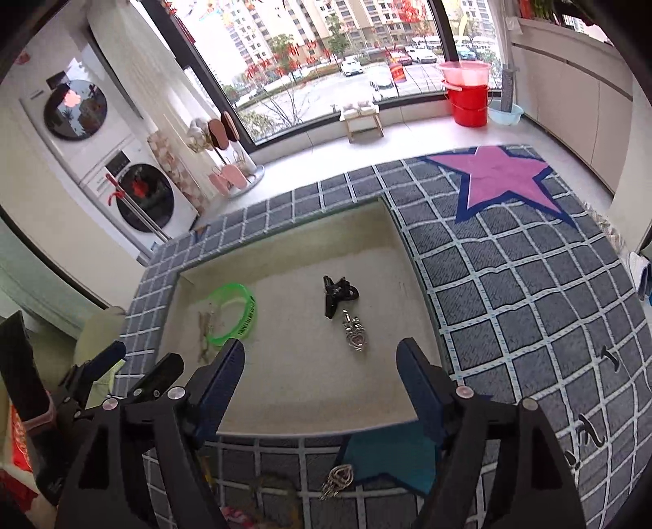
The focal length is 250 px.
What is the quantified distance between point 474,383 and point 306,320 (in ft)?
0.519

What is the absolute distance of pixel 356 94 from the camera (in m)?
1.485

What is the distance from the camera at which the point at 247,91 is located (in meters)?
1.461

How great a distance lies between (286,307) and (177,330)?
0.163 metres

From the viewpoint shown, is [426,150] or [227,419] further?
[426,150]

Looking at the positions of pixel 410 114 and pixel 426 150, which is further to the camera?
pixel 410 114

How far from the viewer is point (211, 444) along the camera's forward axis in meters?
0.191

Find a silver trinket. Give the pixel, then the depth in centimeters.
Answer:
(336,480), 14.0 centimeters

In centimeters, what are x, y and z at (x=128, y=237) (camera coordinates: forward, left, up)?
(116.1, 112.9, 24.0)

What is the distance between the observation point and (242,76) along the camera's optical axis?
134.8 centimetres

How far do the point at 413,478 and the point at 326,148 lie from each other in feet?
6.171

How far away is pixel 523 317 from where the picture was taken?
6.08 inches

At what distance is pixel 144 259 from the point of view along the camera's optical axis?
50.37 inches

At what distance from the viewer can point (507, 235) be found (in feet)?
0.660

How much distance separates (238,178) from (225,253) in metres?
1.579

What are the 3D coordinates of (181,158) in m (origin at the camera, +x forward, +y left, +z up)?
(1.517, 1.026, 0.893)

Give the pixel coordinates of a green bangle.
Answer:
(245, 315)

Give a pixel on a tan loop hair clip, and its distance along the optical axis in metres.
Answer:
(204, 326), 0.276 metres

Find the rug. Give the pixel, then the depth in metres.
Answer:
(530,285), 0.165 metres

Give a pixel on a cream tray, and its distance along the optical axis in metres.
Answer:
(294,407), 0.188 metres

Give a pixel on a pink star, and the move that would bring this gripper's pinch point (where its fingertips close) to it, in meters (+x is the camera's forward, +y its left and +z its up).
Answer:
[501, 179], offset (0.112, -0.234, 0.163)

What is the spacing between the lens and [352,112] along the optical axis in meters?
1.404

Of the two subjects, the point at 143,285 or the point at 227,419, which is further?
the point at 143,285
